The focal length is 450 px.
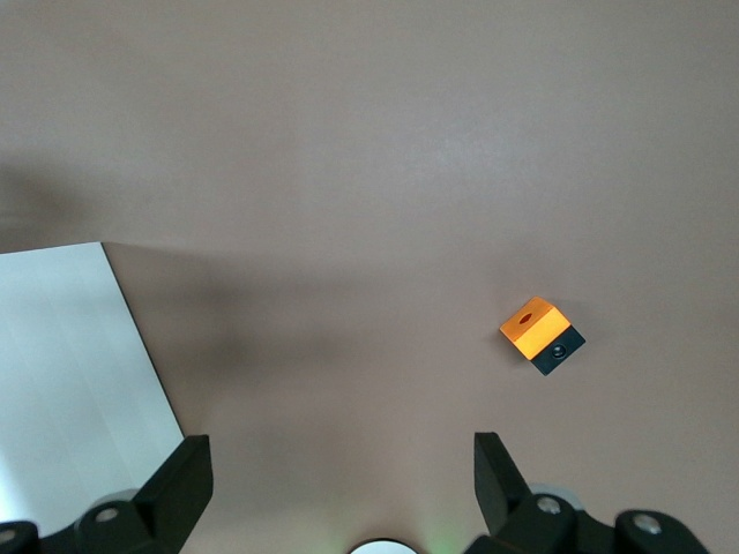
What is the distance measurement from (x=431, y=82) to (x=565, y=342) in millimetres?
384

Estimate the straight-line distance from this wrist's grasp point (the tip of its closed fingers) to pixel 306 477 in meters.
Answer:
0.596

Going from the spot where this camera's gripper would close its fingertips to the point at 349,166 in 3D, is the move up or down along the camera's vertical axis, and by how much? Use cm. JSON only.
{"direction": "up", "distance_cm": 21.4}

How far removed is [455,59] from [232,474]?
2.275 feet

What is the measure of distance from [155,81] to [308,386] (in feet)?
1.575

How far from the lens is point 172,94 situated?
606 mm

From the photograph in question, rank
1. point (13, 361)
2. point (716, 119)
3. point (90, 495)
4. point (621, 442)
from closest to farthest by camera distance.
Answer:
1. point (13, 361)
2. point (90, 495)
3. point (716, 119)
4. point (621, 442)

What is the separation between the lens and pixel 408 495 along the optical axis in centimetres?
69.7

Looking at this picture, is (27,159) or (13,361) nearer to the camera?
(13,361)

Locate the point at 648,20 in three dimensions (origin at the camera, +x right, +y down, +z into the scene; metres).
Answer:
(0.358, -0.335, 0.573)

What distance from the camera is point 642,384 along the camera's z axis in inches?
25.79

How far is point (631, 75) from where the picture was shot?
585 mm

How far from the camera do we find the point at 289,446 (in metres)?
0.688

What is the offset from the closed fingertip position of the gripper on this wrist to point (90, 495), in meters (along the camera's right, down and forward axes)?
(-0.293, 0.175, 0.314)

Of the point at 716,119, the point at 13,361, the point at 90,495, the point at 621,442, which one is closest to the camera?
the point at 13,361

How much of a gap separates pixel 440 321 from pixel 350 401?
0.182m

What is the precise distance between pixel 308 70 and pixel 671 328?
62.6 centimetres

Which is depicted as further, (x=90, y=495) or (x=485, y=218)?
(x=485, y=218)

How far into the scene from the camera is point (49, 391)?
18.60 inches

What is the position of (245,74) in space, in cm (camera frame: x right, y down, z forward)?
(-17.1, -27.6, 59.9)

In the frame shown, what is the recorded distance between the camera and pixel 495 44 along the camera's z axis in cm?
58.4

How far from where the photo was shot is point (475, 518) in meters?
0.700

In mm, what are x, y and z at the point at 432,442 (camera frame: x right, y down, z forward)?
(92, 250, 681)

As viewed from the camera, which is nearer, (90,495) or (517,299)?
(90,495)

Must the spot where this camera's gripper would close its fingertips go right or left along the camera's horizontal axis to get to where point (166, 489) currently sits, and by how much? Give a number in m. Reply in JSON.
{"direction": "left", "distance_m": 0.044}

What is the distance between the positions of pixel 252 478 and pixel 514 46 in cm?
73.4

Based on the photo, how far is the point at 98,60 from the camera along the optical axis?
60.2 centimetres
